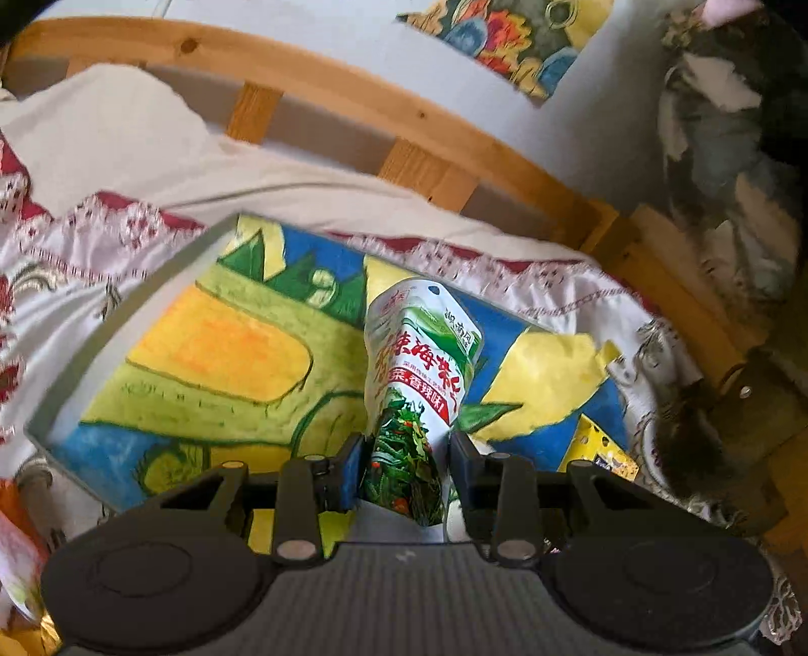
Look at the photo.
[request] Which is farther from the spot the photo was taken from, the green-and-white seaweed snack pouch at pixel (422, 363) or the wooden bed rail at pixel (404, 116)?
[reply] My answer is the wooden bed rail.
[request] At what distance from the camera does the cracker packet at pixel (604, 452) appear? A rough figure will do.
[reply] 7 inches or so.
[request] Please tell me the depth of the shallow box at pixel (129, 323) as seen from the camera. A rough figure will do.
[reply] About 7 inches.
[request] Is the green-and-white seaweed snack pouch at pixel (422, 363)'s width under 2.3 inches?
[reply] Yes
